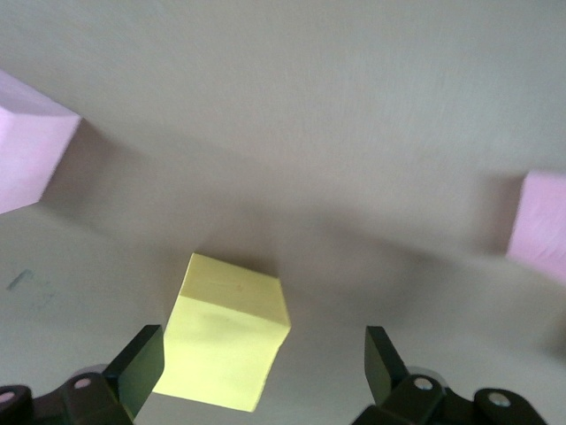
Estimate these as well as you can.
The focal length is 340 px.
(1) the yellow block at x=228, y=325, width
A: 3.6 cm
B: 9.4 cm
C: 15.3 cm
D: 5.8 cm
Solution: D
